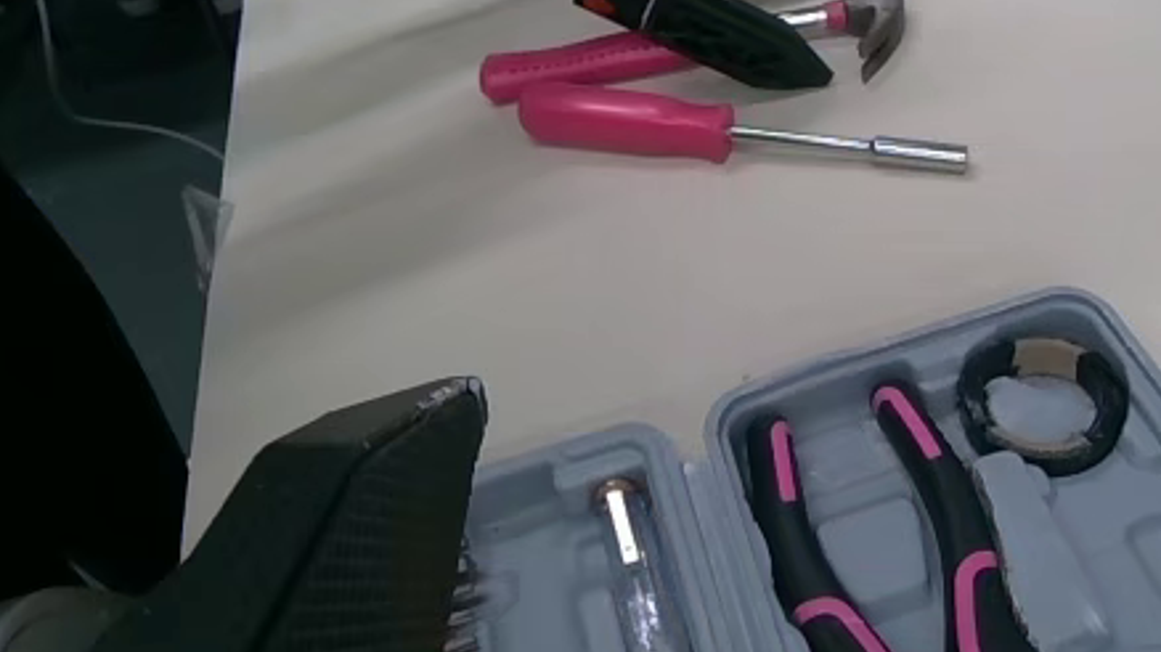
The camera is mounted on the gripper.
estimated depth of the pink-handled screwdriver (metres) = 0.394
estimated depth of the tool case at (x=1122, y=571) (metres) = 0.249
estimated depth of the small black tape roll (metres) = 0.292
true distance the tool case at (x=1122, y=571) to the small black tape roll at (x=1040, y=356) (metres) = 0.066
